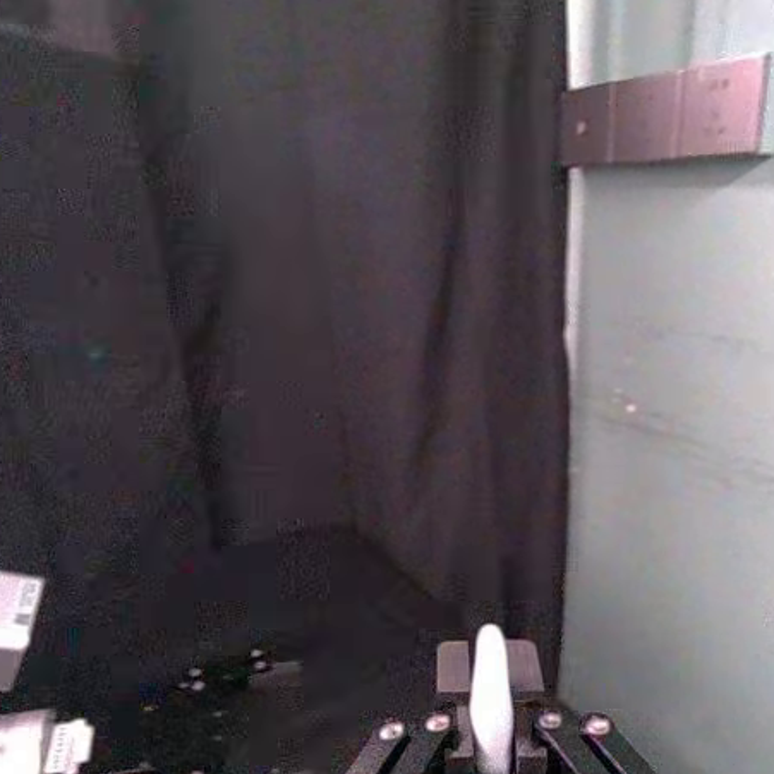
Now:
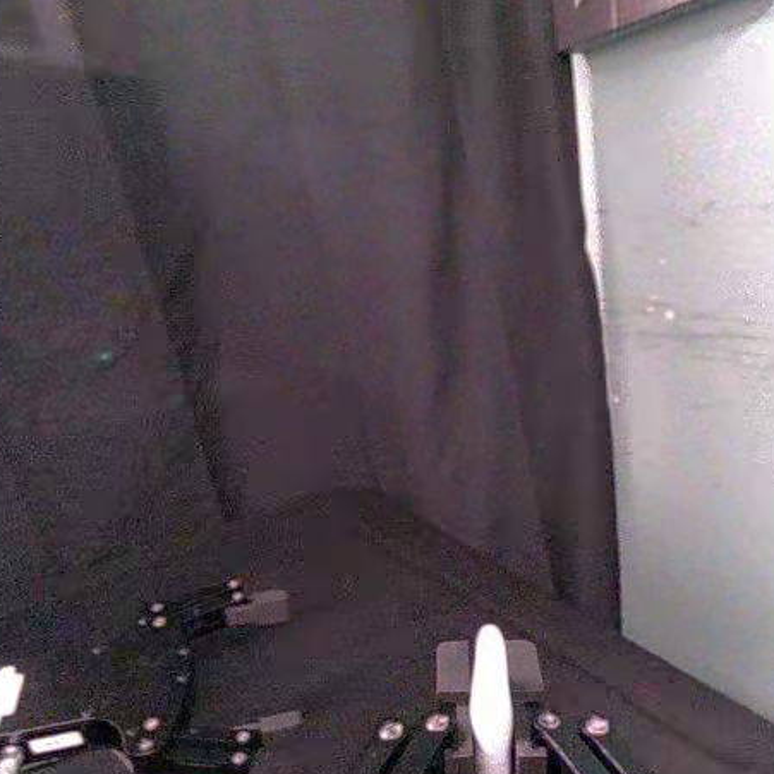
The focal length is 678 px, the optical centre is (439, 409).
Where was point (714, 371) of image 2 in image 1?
[664, 464]
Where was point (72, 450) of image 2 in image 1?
[87, 473]
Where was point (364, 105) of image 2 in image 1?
[386, 193]
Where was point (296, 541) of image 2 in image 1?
[280, 574]
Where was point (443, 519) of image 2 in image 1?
[411, 559]
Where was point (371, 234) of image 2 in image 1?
[378, 304]
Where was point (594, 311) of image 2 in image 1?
[567, 394]
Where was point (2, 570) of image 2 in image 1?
hidden
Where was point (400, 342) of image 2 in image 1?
[392, 400]
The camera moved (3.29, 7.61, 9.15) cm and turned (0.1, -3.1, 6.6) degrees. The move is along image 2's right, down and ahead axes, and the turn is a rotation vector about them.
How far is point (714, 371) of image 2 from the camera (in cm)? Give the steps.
Match in image 1: (664, 464)
Lens distortion: small
Corrected for the turn = (664, 464) rotated by (-0.1, 3.1, -6.6) degrees = (711, 437)
Shift in y = 437 - 371 = 66 px
Pixels from centre = 437 - 409 = 28 px
Depth = (focal length * move down - pixels from centre * move ahead) / shift = (678 * 7.61 - 28 * 9.15) / 66 = (5159.58 - 256.2) / 66 = 4903.38 / 66 = 74.3 cm
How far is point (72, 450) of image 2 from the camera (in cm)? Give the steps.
Match in image 1: (87, 473)
Lens distortion: small
Corrected for the turn = (87, 473) rotated by (-0.1, 3.1, -6.6) degrees = (142, 509)
Shift in x = 142 - 72 = 70 px
Pixels from centre = 142 - 439 = -297 px
Depth = (focal length * move right - pixels from centre * move ahead) / shift = (678 * 3.29 - (-297) * 9.15) / 70 = (2230.62 - (-2717.55)) / 70 = 4948.17 / 70 = 70.7 cm
